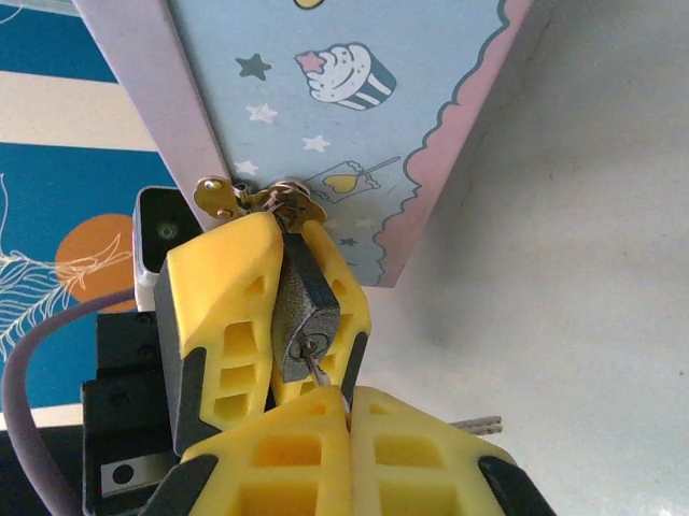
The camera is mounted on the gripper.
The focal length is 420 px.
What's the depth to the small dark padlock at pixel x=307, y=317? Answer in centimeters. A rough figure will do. 10
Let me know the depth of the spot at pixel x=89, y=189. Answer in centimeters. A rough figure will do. 68
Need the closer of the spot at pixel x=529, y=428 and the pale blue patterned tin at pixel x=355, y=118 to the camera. pale blue patterned tin at pixel x=355, y=118
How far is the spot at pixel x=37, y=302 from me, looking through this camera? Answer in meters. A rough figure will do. 0.66
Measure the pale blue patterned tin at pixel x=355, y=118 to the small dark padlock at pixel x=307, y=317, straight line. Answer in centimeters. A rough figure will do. 5
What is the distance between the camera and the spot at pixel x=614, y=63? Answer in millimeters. 118
